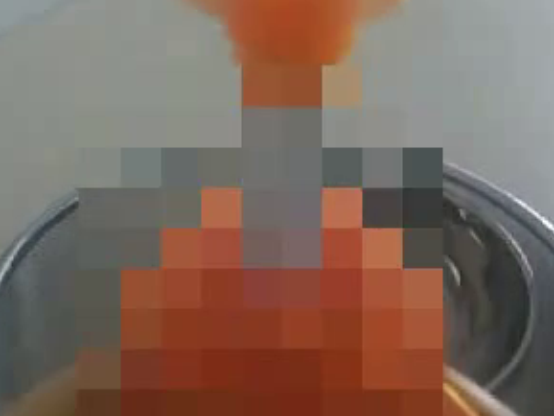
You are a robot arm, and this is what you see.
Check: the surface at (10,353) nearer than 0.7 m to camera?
yep
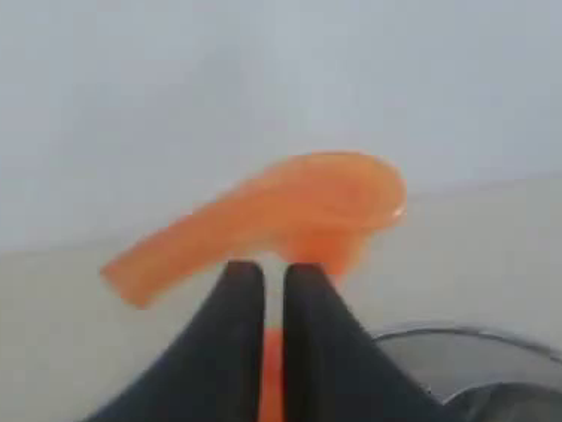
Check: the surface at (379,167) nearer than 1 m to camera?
yep
